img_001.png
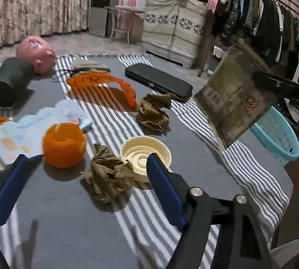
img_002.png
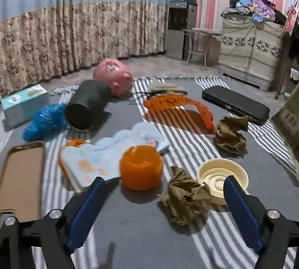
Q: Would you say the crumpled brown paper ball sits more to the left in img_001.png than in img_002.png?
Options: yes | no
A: yes
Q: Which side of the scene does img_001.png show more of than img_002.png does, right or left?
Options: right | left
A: right
